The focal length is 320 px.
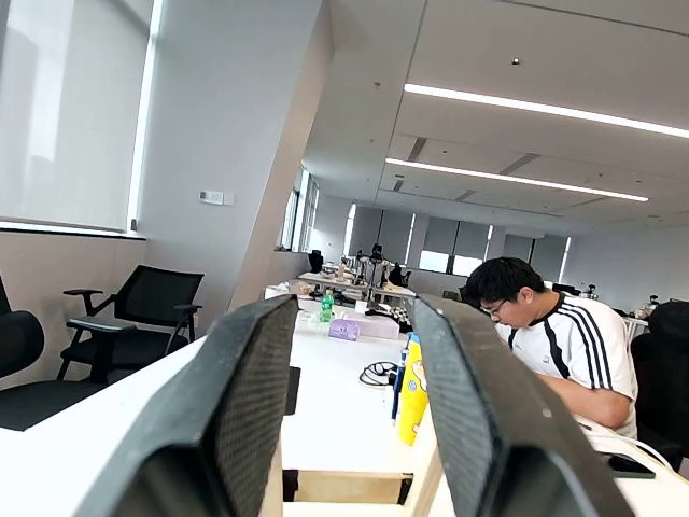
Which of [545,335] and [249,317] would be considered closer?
[249,317]

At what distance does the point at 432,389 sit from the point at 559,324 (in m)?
1.22

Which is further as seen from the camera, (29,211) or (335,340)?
(29,211)

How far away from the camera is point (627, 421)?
87.7cm

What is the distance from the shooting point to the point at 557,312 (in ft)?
3.67

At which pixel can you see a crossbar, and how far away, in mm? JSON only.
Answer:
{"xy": [347, 488], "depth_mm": 286}

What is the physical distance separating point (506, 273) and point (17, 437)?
1.26 meters

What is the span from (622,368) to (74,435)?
1240mm

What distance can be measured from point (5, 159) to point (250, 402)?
229.1 cm

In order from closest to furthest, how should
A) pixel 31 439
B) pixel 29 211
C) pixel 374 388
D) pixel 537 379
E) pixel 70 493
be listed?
pixel 537 379, pixel 70 493, pixel 31 439, pixel 374 388, pixel 29 211

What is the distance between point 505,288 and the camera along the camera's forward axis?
1144 mm

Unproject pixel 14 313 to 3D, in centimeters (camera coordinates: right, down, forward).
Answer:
(-127.8, 11.9, 122.4)

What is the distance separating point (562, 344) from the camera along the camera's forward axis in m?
1.05

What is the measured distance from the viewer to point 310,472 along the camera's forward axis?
0.28 metres

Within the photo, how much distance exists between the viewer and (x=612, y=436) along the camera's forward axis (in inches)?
31.16

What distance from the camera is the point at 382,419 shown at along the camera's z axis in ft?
2.35

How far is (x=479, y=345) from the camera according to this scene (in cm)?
6.8

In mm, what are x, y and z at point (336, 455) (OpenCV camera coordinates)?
(-27, 299, 567)
